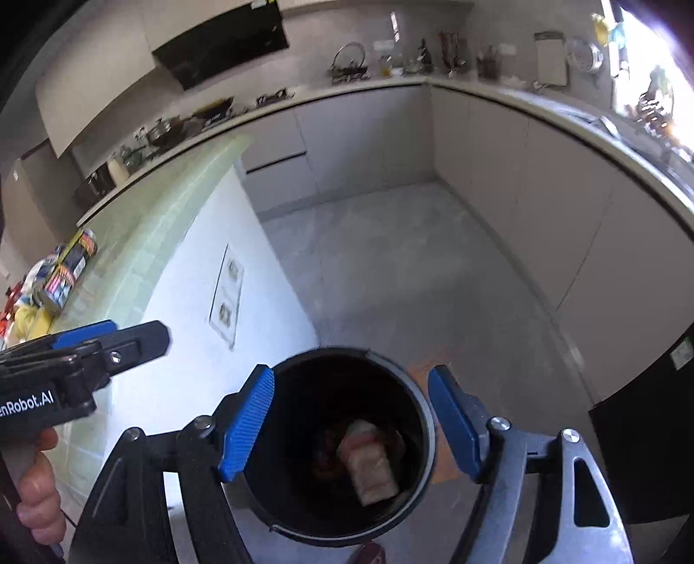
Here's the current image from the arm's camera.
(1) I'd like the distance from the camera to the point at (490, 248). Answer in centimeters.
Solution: Roughly 125.9 cm.
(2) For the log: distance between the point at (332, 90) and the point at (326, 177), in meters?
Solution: Roughly 0.605 m.
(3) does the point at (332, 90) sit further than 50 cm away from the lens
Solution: Yes.
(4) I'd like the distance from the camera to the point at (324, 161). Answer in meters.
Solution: Roughly 1.565 m.
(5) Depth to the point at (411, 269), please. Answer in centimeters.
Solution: Roughly 126.9 cm.
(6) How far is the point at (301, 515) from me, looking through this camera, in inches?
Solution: Roughly 9.4 in.
